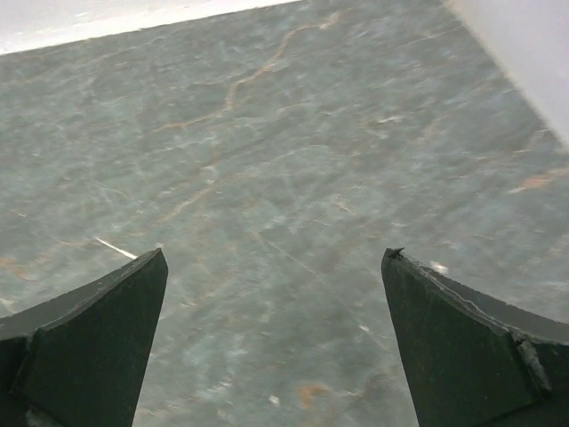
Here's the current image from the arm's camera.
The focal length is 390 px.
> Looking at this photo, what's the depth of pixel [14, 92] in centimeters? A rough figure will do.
41 centimeters.
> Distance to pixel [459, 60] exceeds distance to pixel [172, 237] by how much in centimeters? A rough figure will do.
9 centimeters.
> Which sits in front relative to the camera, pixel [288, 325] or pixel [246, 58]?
Pixel [288, 325].
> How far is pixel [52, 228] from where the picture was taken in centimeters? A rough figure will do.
31 centimeters.
